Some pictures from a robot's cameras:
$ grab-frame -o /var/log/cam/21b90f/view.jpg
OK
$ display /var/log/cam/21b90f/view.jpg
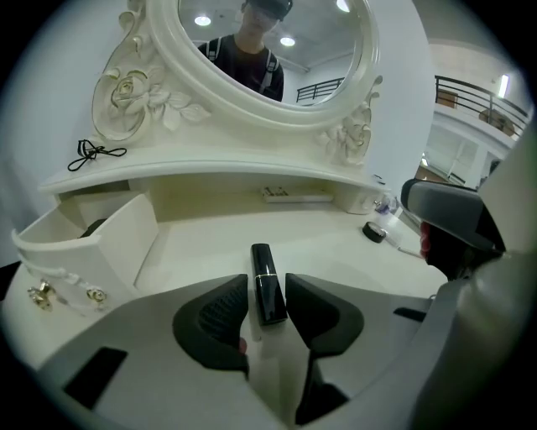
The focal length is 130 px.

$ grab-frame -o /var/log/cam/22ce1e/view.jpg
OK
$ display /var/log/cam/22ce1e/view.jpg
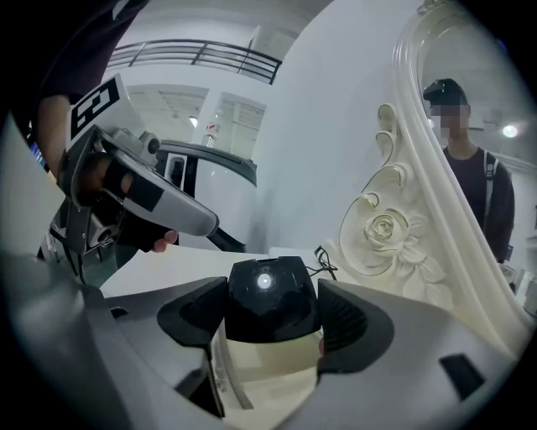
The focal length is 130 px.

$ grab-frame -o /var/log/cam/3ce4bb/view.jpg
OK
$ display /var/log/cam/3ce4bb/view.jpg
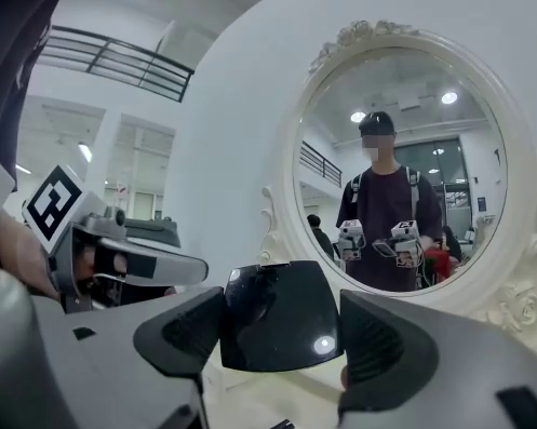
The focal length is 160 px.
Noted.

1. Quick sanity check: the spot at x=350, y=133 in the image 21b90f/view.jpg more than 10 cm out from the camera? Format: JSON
{"answer": true}
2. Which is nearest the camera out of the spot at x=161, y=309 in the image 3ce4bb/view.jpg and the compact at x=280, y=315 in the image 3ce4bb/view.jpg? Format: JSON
{"answer": "spot at x=161, y=309 in the image 3ce4bb/view.jpg"}
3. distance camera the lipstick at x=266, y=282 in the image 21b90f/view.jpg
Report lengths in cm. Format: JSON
{"answer_cm": 10.2}
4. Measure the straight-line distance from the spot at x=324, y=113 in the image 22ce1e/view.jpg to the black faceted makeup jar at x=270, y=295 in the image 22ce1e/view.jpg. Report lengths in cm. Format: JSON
{"answer_cm": 56.0}
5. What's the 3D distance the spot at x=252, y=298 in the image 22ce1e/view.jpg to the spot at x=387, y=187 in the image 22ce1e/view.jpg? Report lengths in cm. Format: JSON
{"answer_cm": 24.0}
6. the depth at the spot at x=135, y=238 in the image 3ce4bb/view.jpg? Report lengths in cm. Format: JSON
{"answer_cm": 49.2}
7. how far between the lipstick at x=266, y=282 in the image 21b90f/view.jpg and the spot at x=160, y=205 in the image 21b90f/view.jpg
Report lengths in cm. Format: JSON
{"answer_cm": 21.0}
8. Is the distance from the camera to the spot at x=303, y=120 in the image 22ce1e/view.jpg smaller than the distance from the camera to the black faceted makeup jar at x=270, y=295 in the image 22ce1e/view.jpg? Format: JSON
{"answer": false}
